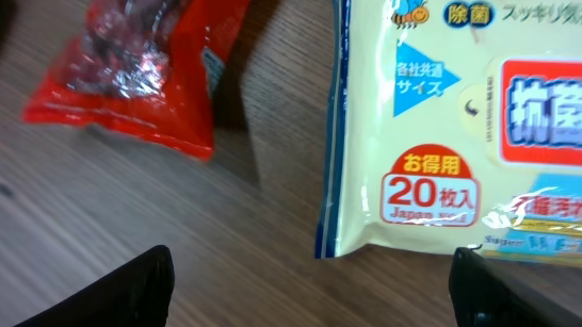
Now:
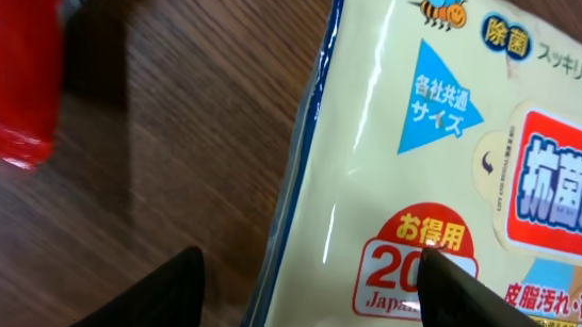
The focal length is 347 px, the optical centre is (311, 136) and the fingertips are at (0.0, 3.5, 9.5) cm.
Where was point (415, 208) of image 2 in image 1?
[414, 149]
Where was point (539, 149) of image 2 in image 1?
[523, 88]
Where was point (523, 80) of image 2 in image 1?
[492, 40]
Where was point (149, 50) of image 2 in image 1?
[253, 94]
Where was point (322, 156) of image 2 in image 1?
[350, 130]
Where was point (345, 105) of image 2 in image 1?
[356, 96]
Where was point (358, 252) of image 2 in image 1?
[378, 183]
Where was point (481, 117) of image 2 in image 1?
[457, 77]
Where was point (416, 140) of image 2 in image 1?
[405, 105]
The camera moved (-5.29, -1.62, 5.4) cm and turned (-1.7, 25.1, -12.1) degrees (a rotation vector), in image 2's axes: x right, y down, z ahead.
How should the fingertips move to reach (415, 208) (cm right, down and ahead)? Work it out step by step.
Same point in image 1: (414, 149)
Lens distortion: small
With the camera's turn undone = (414, 149) rotated by (1.7, -25.1, 12.1) degrees = (256, 143)
Shift in x = 256 − 415 = -159 px
Pixels from centre = 256 − 311 = -55 px
Depth = (focal length × move right − pixels from centre × move ahead) ÷ shift = (347 × (-5.29) − (-55) × 5.4) ÷ (-159) = (-1835.63 − (-297)) ÷ (-159) = -1538.63 ÷ (-159) = 9.7 cm
Right of the camera = (x − centre x) × depth ÷ focal length = (415 − 311) × 9.7 ÷ 347 = 2.9 cm
Down from the camera = (y − centre y) × depth ÷ focal length = (208 − 136) × 9.7 ÷ 347 = 2.0 cm
From the fingertips = (right, down, depth) − fingertips = (2.9, 2.0, 9.7) − (0.0, 3.5, 9.5) = (2.9, -1.5, 0.2) cm
If I closed now, would that point be between the fingertips? maybe
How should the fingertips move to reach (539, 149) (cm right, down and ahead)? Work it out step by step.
Same point in image 1: (523, 88)
Lens distortion: small
With the camera's turn undone = (523, 88) rotated by (1.7, -25.1, 12.1) degrees = (356, 110)
Shift in x = 356 − 539 = -183 px
Pixels from centre = 356 − 311 = 45 px
Depth = (focal length × move right − pixels from centre × move ahead) ÷ shift = (347 × (-5.29) − 45 × 5.4) ÷ (-183) = (-1835.63 − 243) ÷ (-183) = -2078.63 ÷ (-183) = 11.4 cm
Right of the camera = (x − centre x) × depth ÷ focal length = (539 − 311) × 11.4 ÷ 347 = 7.5 cm
Down from the camera = (y − centre y) × depth ÷ focal length = (149 − 136) × 11.4 ÷ 347 = 0.4 cm
From the fingertips = (right, down, depth) − fingertips = (7.5, 0.4, 11.4) − (0.0, 3.5, 9.5) = (7.5, -3.1, 1.9) cm
If I closed now, would that point be between the fingertips? no
